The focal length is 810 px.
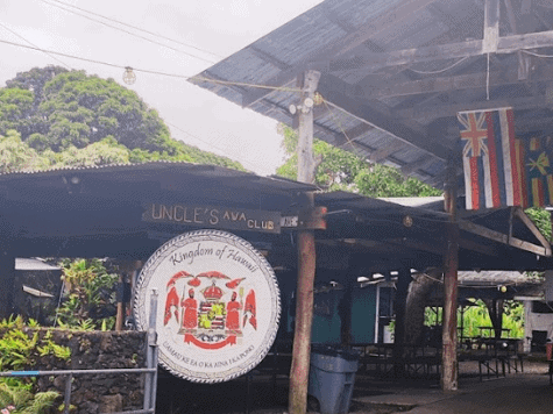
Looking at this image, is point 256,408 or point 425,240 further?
point 425,240

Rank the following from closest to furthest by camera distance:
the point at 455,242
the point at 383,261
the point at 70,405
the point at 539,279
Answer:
the point at 70,405
the point at 455,242
the point at 383,261
the point at 539,279

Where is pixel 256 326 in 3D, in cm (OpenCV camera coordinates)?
(-24, 146, 995)

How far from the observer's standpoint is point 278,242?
13.8 meters

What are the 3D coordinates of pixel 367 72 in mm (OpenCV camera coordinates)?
(1349, -1991, 11946)

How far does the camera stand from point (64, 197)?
11.8 metres

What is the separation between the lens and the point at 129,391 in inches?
327

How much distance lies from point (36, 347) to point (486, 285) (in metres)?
15.8

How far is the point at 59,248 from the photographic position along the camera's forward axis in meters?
15.4

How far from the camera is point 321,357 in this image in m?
11.2

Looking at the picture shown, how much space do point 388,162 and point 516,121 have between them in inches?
105

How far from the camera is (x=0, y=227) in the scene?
44.2ft

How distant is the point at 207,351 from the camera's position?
958 cm

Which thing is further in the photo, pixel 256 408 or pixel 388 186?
pixel 388 186

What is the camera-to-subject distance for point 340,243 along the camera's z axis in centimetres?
1318

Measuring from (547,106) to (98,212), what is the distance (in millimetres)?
6967

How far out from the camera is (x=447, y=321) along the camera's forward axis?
533 inches

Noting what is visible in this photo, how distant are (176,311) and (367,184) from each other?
19.1 m

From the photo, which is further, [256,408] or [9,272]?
[9,272]

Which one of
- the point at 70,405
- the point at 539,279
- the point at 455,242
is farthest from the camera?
the point at 539,279

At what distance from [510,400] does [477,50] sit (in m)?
5.56

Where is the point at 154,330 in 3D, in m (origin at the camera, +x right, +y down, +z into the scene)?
(-1.23, 1.26, 8.37)

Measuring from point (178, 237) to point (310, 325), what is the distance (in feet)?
7.92
